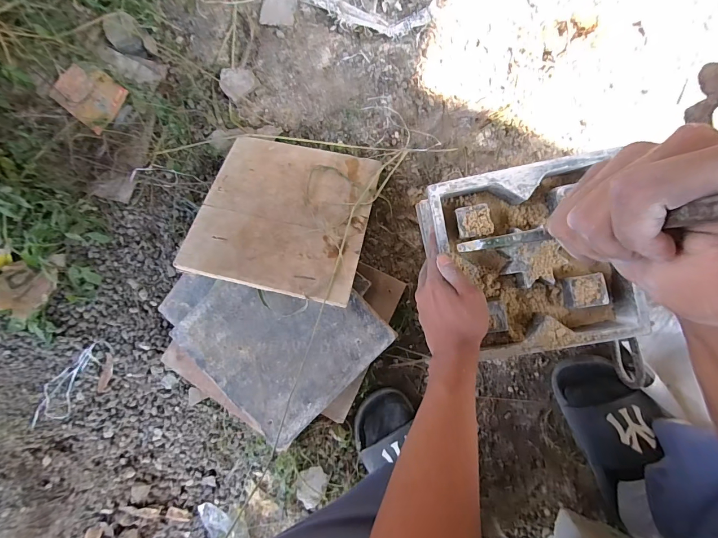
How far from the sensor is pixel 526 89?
0.539 meters

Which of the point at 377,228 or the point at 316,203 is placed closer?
the point at 316,203

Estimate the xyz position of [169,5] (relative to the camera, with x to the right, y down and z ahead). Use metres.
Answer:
(-0.326, -0.455, 0.589)

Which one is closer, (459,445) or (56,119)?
(459,445)

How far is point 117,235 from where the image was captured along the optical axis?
1.972ft

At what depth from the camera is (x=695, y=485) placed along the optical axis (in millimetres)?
396

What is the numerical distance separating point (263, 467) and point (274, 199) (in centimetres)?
44.4

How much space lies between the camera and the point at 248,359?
20.21 inches

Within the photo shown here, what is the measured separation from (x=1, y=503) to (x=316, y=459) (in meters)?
0.538

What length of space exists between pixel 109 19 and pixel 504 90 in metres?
0.641

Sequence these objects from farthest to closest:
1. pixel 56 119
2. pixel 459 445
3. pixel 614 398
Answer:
pixel 56 119
pixel 614 398
pixel 459 445

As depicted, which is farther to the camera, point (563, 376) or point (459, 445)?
point (563, 376)

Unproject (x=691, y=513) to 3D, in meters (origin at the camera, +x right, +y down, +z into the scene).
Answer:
(0.389, 0.287, 0.400)

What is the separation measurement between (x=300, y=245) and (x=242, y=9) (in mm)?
428

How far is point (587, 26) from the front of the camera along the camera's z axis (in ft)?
1.642

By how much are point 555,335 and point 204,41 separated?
708mm

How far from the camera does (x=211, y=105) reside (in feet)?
1.899

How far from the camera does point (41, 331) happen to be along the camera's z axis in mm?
568

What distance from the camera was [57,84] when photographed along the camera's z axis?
22.21 inches

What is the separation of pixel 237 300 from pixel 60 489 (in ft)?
1.571

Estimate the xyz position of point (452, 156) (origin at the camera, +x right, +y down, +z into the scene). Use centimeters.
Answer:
(15.2, -18.2, 55.2)

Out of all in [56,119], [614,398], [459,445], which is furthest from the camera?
[56,119]

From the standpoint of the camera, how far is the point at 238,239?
1.578 ft
